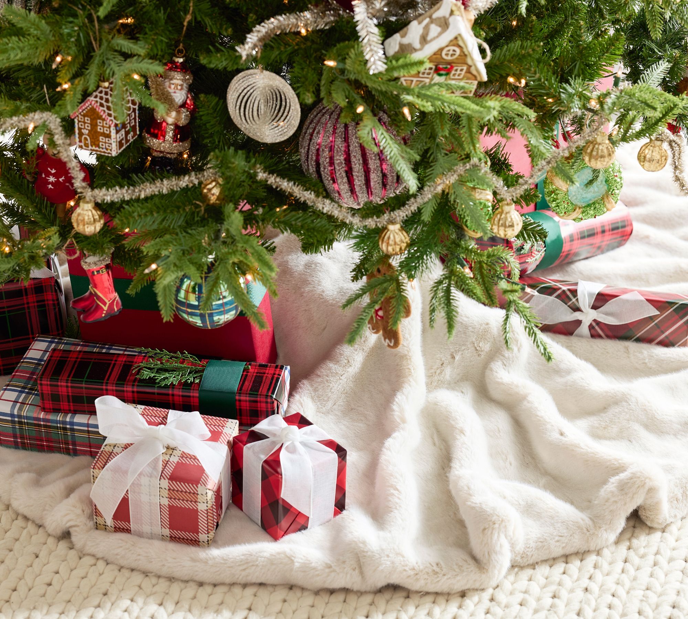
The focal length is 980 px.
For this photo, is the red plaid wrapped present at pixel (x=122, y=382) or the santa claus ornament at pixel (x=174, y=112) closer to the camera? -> the santa claus ornament
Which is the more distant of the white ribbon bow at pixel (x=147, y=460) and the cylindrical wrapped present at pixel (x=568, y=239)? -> the cylindrical wrapped present
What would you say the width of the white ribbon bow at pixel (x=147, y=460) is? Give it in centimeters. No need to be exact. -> 17 centimetres
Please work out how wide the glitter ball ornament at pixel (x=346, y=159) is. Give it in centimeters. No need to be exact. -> 12 centimetres
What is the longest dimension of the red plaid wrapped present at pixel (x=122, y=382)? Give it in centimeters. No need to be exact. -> 34 centimetres
